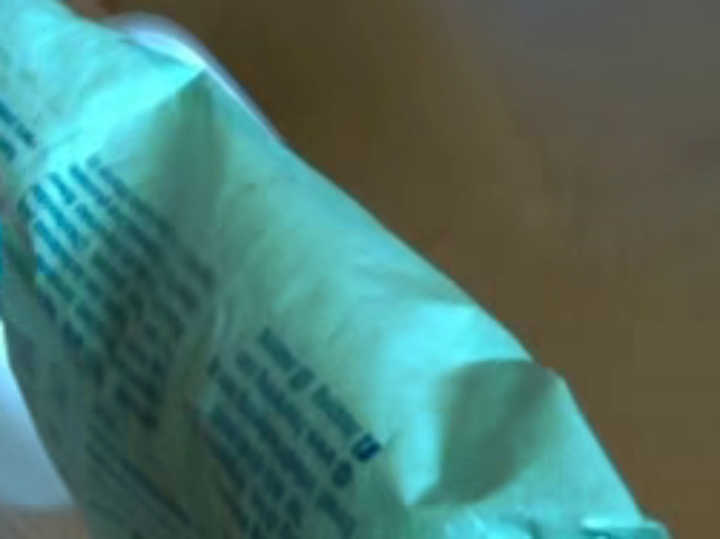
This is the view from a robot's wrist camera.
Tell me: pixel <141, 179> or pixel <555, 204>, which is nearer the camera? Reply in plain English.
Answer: That's pixel <141, 179>.
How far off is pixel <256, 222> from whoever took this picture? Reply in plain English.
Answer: That's 3.4 inches.
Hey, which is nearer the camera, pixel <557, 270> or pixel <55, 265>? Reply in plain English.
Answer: Pixel <55, 265> is nearer the lens.
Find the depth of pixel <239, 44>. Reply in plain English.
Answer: Maybe 14.3 inches.
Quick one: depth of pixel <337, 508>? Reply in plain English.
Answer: Looks like 2.8 inches.
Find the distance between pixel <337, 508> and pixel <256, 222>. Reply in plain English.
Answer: Roughly 1.1 inches.
